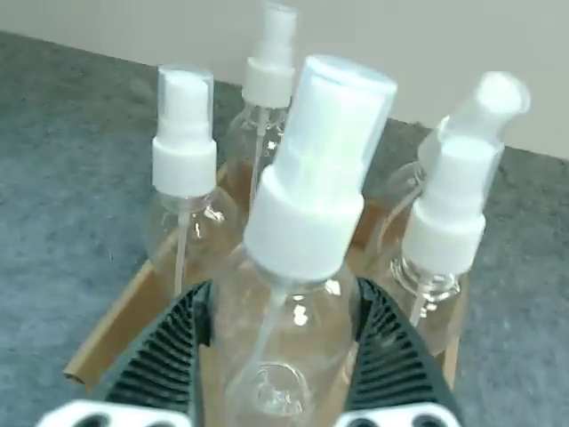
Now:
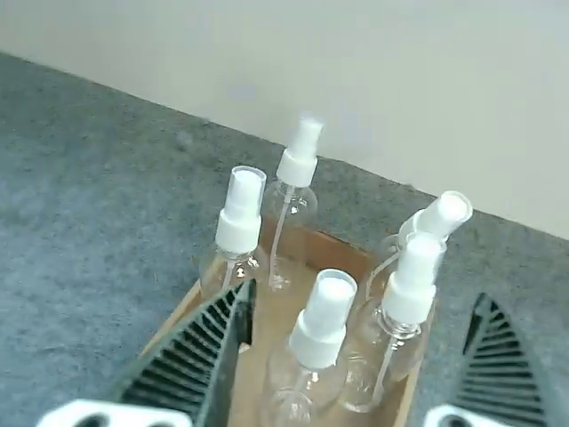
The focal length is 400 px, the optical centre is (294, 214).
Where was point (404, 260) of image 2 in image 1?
[435, 175]
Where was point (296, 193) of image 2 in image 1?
[271, 119]
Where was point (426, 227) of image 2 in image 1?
[462, 130]
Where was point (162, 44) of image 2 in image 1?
out of view
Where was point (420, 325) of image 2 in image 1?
[459, 278]
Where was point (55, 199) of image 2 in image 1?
out of view
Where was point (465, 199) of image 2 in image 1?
[518, 84]
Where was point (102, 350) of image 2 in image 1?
[41, 352]
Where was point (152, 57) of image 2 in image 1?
out of view
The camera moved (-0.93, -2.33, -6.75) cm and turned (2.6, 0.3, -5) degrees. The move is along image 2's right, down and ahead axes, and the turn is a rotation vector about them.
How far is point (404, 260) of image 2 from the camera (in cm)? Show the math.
Same point in image 1: (435, 175)
Lens distortion: small
With the camera's turn undone = (435, 175) rotated by (-2.6, -0.3, 5) degrees = (434, 206)
Shift in y = 206 - 260 = -54 px
Pixels from centre = 206 - 214 = -8 px
Depth = (focal length * move down - pixels from centre * move ahead) / shift = (400 * (-2.33) - (-8) * (-6.75)) / (-54) = (-932 - 54) / (-54) = -986 / (-54) = 18.3 cm
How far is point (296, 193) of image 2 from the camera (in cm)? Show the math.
Same point in image 1: (271, 119)
Lens distortion: small
With the camera's turn undone = (271, 119) rotated by (-2.6, -0.3, 5) degrees = (277, 136)
Shift in y = 136 - 193 = -57 px
Pixels from centre = 136 - 214 = -78 px
Depth = (focal length * move down - pixels from centre * move ahead) / shift = (400 * (-2.33) - (-78) * (-6.75)) / (-57) = (-932 - 526.5) / (-57) = -1458.5 / (-57) = 25.6 cm
